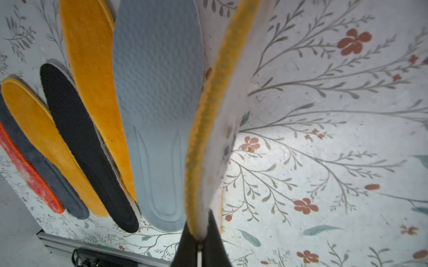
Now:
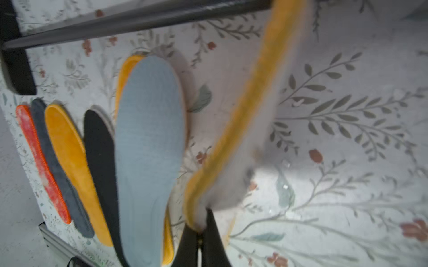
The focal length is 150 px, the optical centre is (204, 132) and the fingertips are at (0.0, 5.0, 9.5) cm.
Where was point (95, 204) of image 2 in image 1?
[79, 173]
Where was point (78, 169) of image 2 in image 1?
[52, 142]
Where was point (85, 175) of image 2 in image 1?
[60, 146]
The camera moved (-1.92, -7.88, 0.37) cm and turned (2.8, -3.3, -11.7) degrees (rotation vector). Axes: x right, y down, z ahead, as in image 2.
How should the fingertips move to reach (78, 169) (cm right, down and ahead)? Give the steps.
Match in image 1: (52, 142)
Lens distortion: small
With the camera's turn undone = (52, 142) rotated by (-2.8, 3.3, 11.7) degrees = (69, 120)
Disparity in y = 120 - 169 = -49 px
Pixels from centre = 120 - 132 = -12 px
Depth = (focal length * move down - pixels from centre * move ahead) / disparity = (150 * (-7.88) - (-12) * 0.37) / (-49) = (-1182 - (-4.44)) / (-49) = -1177.56 / (-49) = 24.0 cm
Right of the camera ~ -20.1 cm
Down from the camera ~ 5.6 cm
From the fingertips = (right, down, depth) - fingertips = (-20.1, 5.6, 24.0) - (0.0, 5.0, 9.5) = (-20.1, 0.6, 14.5) cm
Is that point where the fingertips would close? no
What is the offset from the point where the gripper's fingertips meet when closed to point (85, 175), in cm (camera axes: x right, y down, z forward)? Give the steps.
Match in image 1: (60, 146)
Lens distortion: small
With the camera's turn undone = (60, 146) rotated by (-2.8, 3.3, 11.7) degrees = (75, 125)
Disparity in y = 125 - 175 = -50 px
Pixels from centre = 125 - 132 = -7 px
Depth = (focal length * move down - pixels from centre * move ahead) / disparity = (150 * (-7.88) - (-7) * 0.37) / (-50) = (-1182 - (-2.59)) / (-50) = -1179.41 / (-50) = 23.6 cm
Right of the camera ~ -18.7 cm
Down from the camera ~ 6.4 cm
From the fingertips = (right, down, depth) - fingertips = (-18.7, 6.4, 23.6) - (0.0, 5.0, 9.5) = (-18.7, 1.4, 14.1) cm
Is that point where the fingertips would close? no
